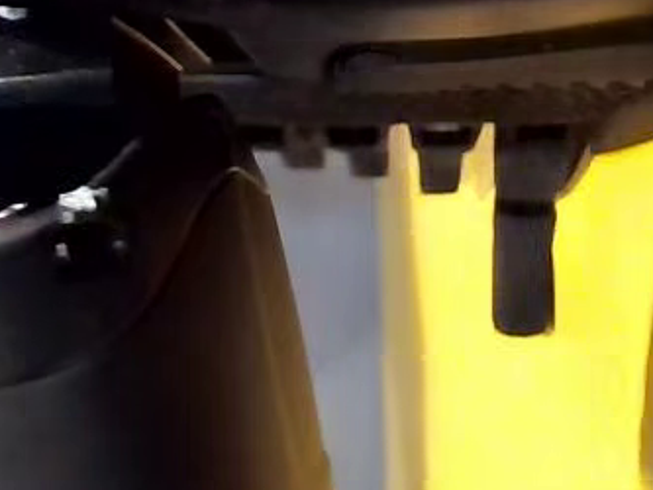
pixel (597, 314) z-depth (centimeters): 11.7
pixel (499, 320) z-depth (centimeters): 9.7
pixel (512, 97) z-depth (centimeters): 6.8
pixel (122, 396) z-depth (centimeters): 5.3
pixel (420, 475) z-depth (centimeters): 14.5
